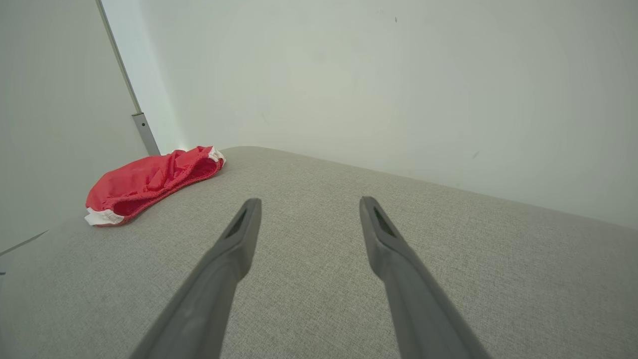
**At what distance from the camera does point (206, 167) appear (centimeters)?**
approx. 44.2 centimeters

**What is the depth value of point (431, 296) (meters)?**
approx. 0.062 meters

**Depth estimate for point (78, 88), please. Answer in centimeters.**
approx. 82.3 centimeters

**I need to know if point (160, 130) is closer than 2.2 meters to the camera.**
yes

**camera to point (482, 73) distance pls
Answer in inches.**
approx. 17.3 inches

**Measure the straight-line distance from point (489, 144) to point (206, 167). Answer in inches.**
approx. 21.1 inches

